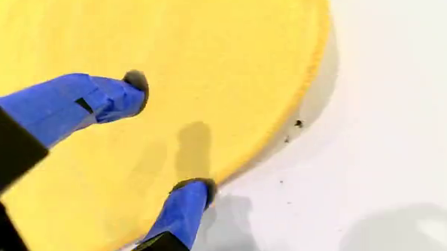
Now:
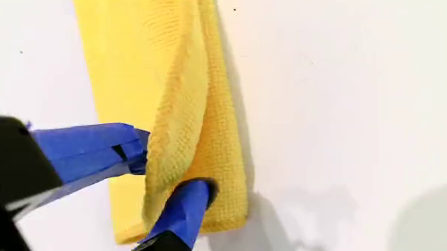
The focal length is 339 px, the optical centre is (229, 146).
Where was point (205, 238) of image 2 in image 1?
out of view
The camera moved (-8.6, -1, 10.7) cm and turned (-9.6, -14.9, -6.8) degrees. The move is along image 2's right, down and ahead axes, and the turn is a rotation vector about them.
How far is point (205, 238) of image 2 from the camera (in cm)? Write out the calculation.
Match in image 1: out of view, so can't triangulate
Estimated depth ≈ 18.6 cm
